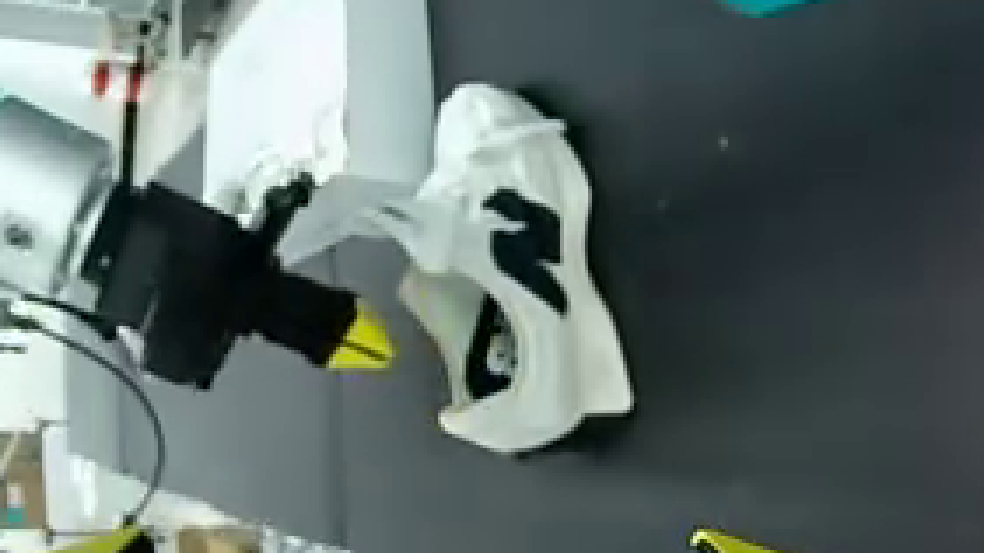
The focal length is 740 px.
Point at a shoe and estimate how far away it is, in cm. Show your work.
Position in the image: (495, 229)
Opposite edges: (400, 300), (587, 239)
Size in pixels = √((587 - 400)² + (300 - 239)²) = 197 px
True size ≈ 13.7 cm
Depth = focal length × true size / size in pixels = 740 × 13.7 / 197 = 51.5 cm
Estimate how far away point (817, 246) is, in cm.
37.6
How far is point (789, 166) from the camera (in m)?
0.392
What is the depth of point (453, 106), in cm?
56.3
